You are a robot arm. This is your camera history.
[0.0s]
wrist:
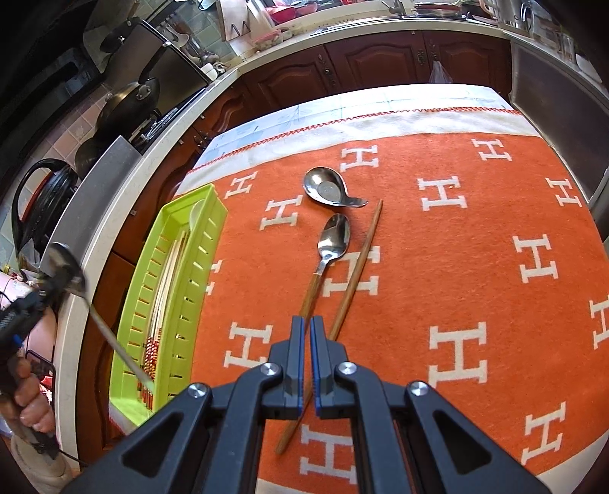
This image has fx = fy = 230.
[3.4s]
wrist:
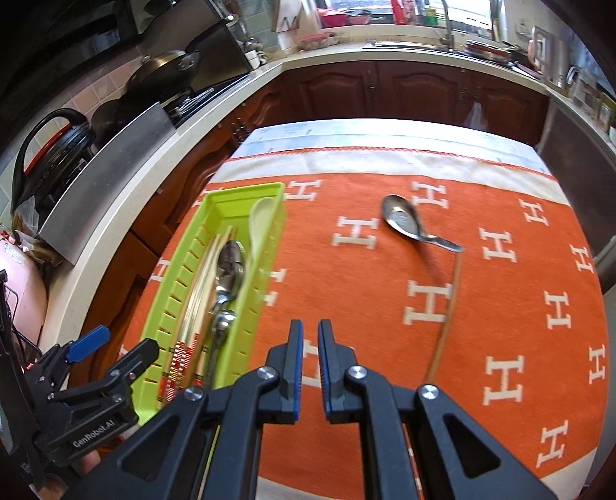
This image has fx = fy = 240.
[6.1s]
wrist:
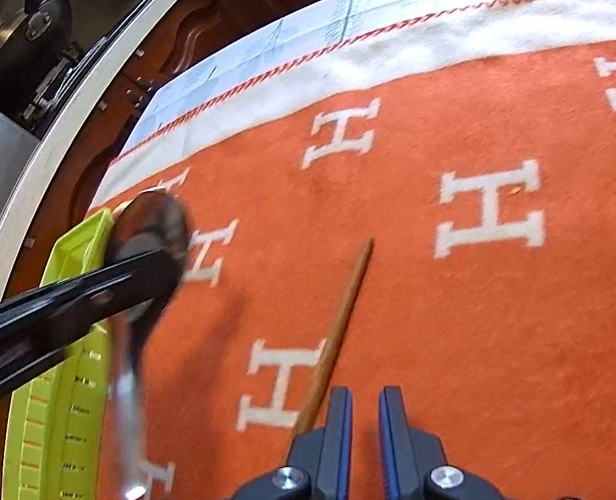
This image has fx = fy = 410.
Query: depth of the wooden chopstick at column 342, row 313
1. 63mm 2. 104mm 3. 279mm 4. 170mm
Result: 4. 170mm
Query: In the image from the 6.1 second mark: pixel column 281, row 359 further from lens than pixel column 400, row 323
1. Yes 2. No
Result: 1. Yes
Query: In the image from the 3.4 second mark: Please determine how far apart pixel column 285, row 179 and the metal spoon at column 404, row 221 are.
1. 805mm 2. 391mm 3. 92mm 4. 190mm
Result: 4. 190mm
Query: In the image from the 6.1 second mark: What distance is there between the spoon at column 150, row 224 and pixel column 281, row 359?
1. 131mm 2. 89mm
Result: 2. 89mm
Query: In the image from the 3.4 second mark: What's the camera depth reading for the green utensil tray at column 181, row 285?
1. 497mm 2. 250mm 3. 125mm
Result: 2. 250mm
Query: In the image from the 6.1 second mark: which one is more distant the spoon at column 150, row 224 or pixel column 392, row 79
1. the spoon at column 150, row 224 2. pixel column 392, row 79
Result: 2. pixel column 392, row 79
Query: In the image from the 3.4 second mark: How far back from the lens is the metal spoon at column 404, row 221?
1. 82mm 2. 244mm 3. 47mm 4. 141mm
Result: 2. 244mm
